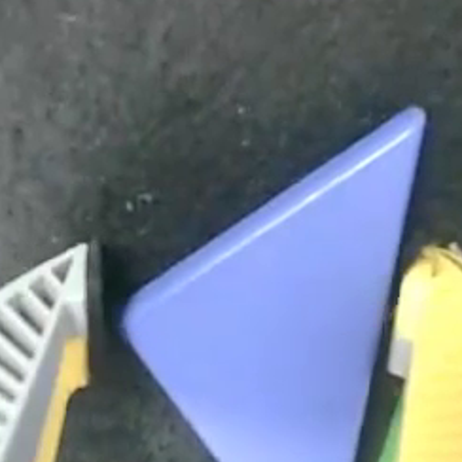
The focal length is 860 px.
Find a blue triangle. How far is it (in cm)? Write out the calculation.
Pixel: (256, 332)
Opposite edges: (133, 301), (376, 351)
Size in the image = √((376 − 133)² + (351 − 301)²) = 248 px
Physical size ≈ 3.2 cm
Depth = focal length × physical size ÷ size in the image = 860 × 3.2 ÷ 248 = 11.1 cm
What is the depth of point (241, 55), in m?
0.111
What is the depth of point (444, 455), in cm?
8.5
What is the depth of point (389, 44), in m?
0.110
